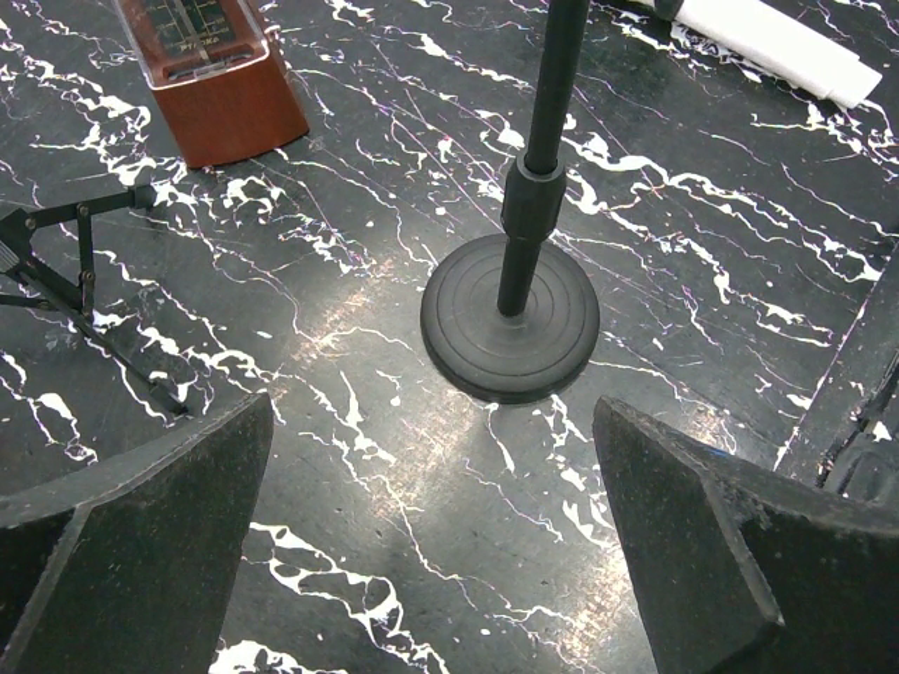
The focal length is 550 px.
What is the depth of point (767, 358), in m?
0.331
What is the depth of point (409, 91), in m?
0.417
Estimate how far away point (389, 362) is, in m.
0.339
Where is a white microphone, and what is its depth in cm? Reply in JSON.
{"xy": [819, 66], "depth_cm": 39.1}
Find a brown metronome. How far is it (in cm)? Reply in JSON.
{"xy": [211, 62], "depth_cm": 34.5}
